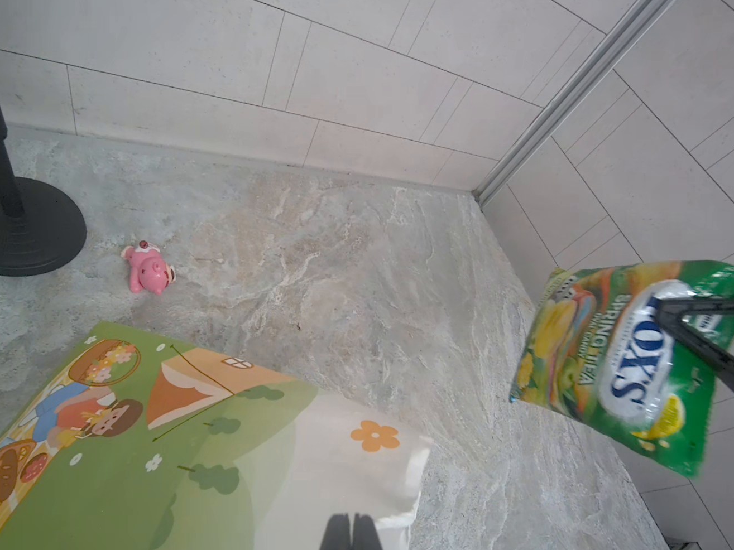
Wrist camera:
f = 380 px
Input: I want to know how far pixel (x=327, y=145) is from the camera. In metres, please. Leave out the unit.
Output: 0.667
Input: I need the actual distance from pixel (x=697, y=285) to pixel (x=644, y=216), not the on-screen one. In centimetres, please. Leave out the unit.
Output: 49.3
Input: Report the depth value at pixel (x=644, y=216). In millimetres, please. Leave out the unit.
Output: 684
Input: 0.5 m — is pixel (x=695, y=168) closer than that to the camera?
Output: No.
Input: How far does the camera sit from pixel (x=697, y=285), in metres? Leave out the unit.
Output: 0.270
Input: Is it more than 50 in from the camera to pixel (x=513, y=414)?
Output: No.
